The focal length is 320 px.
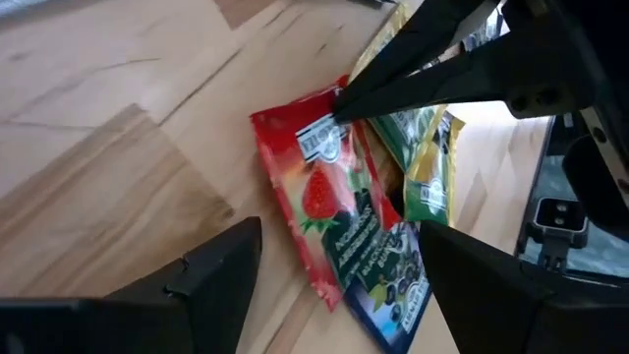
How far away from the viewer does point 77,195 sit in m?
0.072

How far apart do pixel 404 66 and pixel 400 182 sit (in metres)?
0.064

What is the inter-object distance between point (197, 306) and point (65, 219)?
0.038m

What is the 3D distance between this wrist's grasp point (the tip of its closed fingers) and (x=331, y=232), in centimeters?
1.5

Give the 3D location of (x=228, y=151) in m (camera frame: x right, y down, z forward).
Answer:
(-0.027, -0.008, 0.097)

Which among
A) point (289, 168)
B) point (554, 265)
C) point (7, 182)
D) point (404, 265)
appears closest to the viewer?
point (7, 182)

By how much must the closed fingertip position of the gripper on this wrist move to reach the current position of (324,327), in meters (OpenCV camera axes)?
(-0.007, 0.042, 0.020)

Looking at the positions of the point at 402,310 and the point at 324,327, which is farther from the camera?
the point at 402,310

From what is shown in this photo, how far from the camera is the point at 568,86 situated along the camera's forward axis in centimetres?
9.7

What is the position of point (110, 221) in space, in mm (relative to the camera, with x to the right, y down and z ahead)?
(-50, 10, 76)

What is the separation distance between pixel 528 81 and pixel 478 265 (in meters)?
0.066

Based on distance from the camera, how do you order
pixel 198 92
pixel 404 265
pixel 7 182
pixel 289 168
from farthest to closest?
pixel 404 265
pixel 289 168
pixel 198 92
pixel 7 182

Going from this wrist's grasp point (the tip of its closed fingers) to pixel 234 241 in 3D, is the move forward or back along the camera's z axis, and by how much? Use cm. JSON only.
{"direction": "back", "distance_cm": 2.5}

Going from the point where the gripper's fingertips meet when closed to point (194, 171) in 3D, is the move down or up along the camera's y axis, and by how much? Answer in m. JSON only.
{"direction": "up", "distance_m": 0.021}

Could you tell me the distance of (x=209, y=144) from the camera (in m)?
0.093

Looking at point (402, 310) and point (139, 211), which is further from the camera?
point (402, 310)

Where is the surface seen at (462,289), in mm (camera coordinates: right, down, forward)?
(37, 28, 81)

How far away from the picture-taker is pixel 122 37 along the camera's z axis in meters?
0.076

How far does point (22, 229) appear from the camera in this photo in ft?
0.215

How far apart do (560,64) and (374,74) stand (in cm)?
5.7

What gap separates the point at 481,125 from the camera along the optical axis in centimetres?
23.8

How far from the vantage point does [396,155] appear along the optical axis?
0.494 ft

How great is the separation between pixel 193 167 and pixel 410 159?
10.7 cm

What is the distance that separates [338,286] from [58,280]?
0.090 metres

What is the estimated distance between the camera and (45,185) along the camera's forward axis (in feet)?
0.223

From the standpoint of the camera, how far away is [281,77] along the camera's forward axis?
0.110 meters

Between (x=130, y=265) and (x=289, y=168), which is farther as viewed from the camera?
(x=289, y=168)
